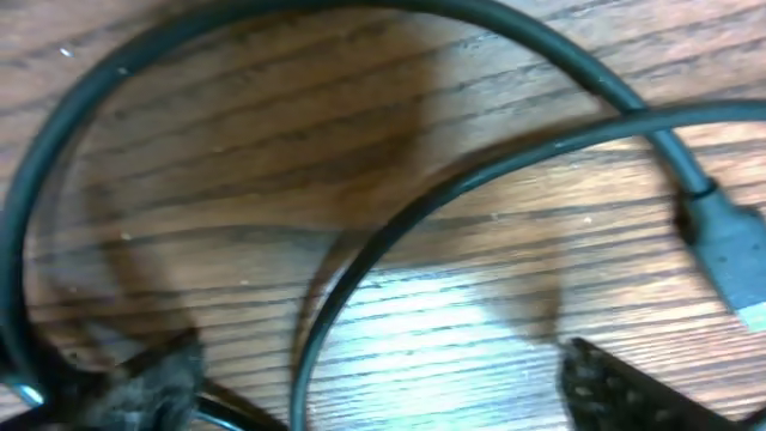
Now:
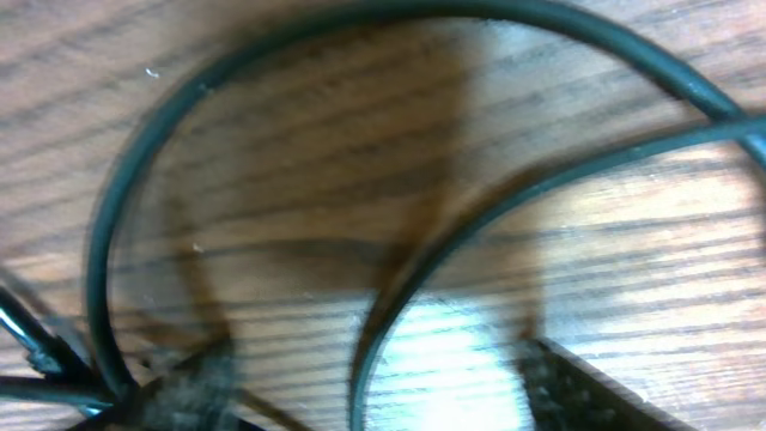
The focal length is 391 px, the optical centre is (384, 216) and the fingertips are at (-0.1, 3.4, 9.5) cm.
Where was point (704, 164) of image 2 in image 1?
[618, 155]
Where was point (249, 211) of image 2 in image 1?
[179, 197]
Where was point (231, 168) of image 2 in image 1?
[158, 153]
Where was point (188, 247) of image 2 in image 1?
[115, 235]
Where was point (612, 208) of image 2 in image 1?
[538, 197]
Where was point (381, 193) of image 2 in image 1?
[313, 179]
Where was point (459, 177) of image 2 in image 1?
[390, 166]
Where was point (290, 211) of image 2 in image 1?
[222, 197]
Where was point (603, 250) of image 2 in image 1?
[530, 237]
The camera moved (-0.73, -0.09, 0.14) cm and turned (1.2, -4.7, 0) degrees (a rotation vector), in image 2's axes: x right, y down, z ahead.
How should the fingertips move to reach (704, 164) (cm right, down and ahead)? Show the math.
Match in image 1: (618, 155)
Lens distortion: small
Without the rotation = (618, 155) rotated by (-1.2, 4.7, 0) degrees = (663, 160)
Parallax in x = 663 - 704 = -41 px
Pixels from centre = 663 - 384 = 279 px
Depth = (focal length · move right - pixels from centre · move ahead) / parallax = (391 · (-0.73) - 279 · 0.14) / (-41) = (-285.43 - 39.06) / (-41) = -324.49 / (-41) = 7.9 cm
Right of the camera = (x - centre x) · depth / focal length = (704 - 384) · 7.9 / 391 = 6.5 cm
Down from the camera = (y - centre y) · depth / focal length = (164 - 216) · 7.9 / 391 = -1.1 cm
Offset = (right, down, depth) - fingertips = (6.5, -1.1, 7.9) - (-0.1, 3.4, 9.5) = (6.6, -4.5, -1.6) cm
Is that point where the fingertips would close? no
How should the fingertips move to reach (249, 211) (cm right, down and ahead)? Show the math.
Match in image 1: (179, 197)
Lens distortion: small
Without the rotation = (179, 197) rotated by (-1.2, 4.7, 0) degrees = (218, 206)
Parallax in x = 218 - 249 = -31 px
Pixels from centre = 218 - 384 = -166 px
Depth = (focal length · move right - pixels from centre · move ahead) / parallax = (391 · (-0.73) - (-166) · 0.14) / (-31) = (-285.43 - (-23.24)) / (-31) = -262.19 / (-31) = 8.5 cm
Right of the camera = (x - centre x) · depth / focal length = (249 - 384) · 8.5 / 391 = -2.9 cm
Down from the camera = (y - centre y) · depth / focal length = (211 - 216) · 8.5 / 391 = -0.1 cm
Offset = (right, down, depth) - fingertips = (-2.9, -0.1, 8.5) - (-0.1, 3.4, 9.5) = (-2.8, -3.5, -1.0) cm
Is that point where the fingertips would close? no
